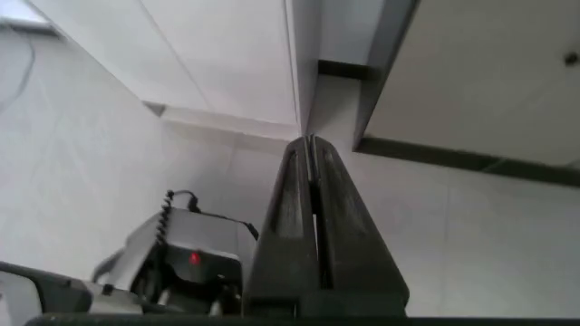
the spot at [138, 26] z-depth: 67.6 cm.
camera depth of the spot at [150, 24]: 65.8 cm.
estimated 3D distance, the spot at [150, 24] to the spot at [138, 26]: 4.2 cm.
